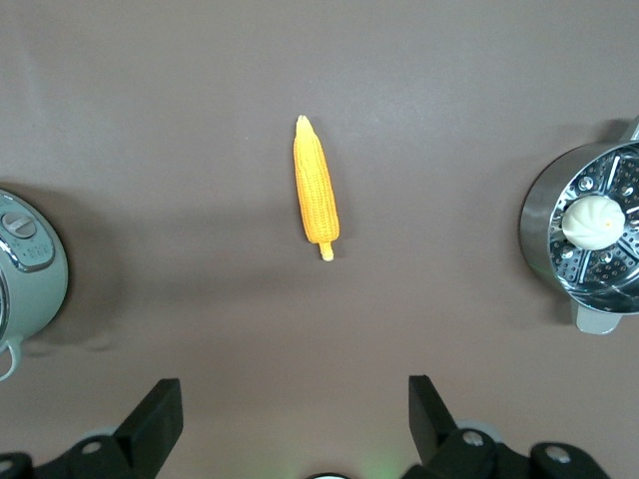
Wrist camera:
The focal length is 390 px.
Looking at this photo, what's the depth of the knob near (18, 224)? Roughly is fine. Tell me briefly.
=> The camera is separated from the knob near (18, 224) by 50 cm.
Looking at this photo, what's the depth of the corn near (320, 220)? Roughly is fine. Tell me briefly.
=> The camera is separated from the corn near (320, 220) by 54 cm.
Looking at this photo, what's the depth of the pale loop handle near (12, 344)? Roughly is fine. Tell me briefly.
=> The camera is separated from the pale loop handle near (12, 344) by 51 cm.
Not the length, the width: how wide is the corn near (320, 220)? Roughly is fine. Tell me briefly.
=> The real width of the corn near (320, 220) is roughly 5 cm.
